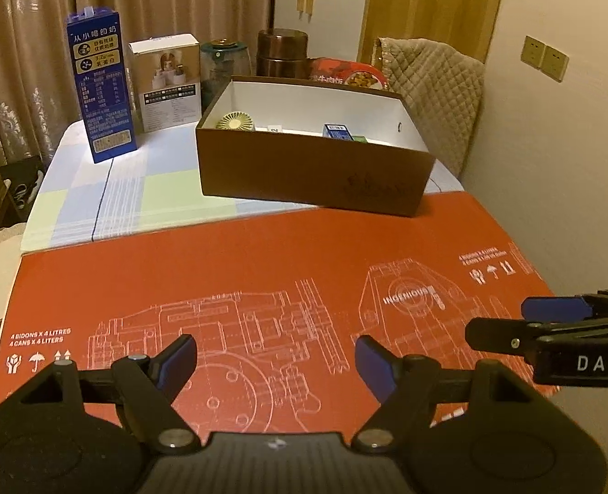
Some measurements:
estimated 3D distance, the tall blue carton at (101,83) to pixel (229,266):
39.6 centimeters
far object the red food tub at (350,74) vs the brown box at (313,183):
the red food tub
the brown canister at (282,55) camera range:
63.2 centimeters
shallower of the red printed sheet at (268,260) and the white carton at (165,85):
the red printed sheet
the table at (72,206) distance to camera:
46.0 centimeters
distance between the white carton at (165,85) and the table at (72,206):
30.5 centimeters
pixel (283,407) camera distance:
30.0 centimeters
